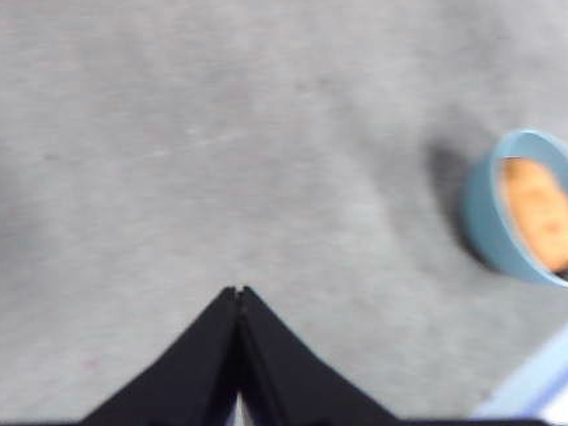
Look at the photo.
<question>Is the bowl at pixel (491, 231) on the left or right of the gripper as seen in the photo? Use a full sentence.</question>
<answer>To bring the tool in line with the bowl at pixel (491, 231), nudge it right.</answer>
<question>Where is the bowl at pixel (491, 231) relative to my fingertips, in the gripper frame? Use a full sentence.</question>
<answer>In gripper coordinates, the offset from the fingertips to the bowl at pixel (491, 231) is 7.1 in right, 4.2 in down and 11.1 in forward.</answer>
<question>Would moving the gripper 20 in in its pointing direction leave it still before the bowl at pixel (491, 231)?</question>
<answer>nope</answer>
